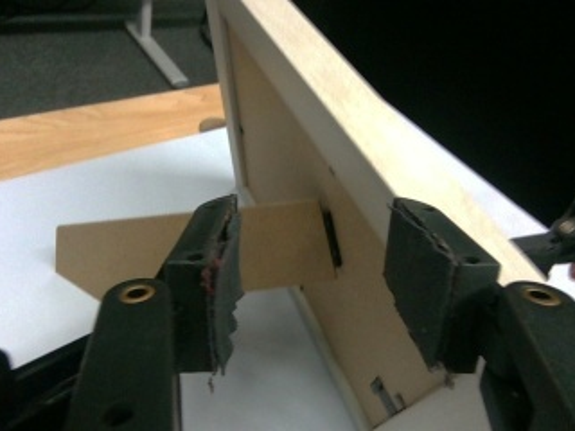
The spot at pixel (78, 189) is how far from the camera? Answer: It's roughly 31.0 cm from the lens.
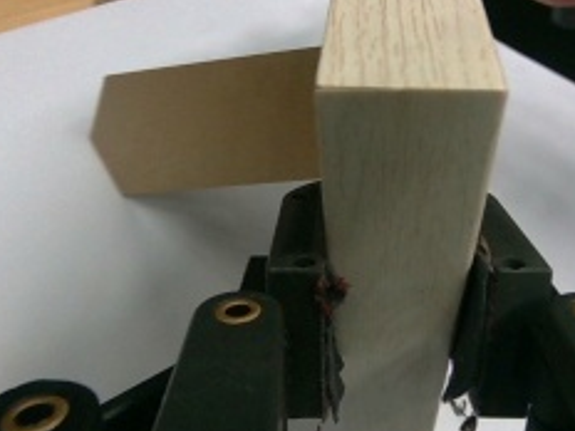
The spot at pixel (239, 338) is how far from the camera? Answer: It's roughly 6.7 cm from the lens.
